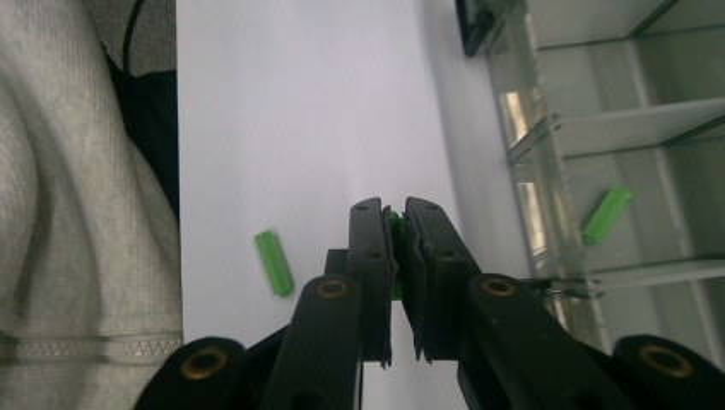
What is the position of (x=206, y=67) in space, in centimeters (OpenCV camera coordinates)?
(-6.7, -6.0, 16.0)

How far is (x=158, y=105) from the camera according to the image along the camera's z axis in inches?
9.61

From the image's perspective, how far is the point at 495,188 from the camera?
14.8 cm

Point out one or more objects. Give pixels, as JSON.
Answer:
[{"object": "small green peg", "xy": [394, 224]}]

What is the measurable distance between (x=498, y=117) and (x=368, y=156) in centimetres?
5.6

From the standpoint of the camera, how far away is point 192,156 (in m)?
0.15

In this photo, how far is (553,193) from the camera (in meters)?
0.11

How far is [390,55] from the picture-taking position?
159mm

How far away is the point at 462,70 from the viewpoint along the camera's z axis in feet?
0.52

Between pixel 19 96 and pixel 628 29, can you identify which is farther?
pixel 19 96

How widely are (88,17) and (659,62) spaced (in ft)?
0.92

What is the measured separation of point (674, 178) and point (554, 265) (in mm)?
77

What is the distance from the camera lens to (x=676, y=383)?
1.93 inches

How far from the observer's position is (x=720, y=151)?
0.408ft

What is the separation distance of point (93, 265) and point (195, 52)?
114 millimetres

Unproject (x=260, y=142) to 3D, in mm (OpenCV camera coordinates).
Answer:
(-42, -26, 154)

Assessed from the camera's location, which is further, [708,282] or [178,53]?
[178,53]
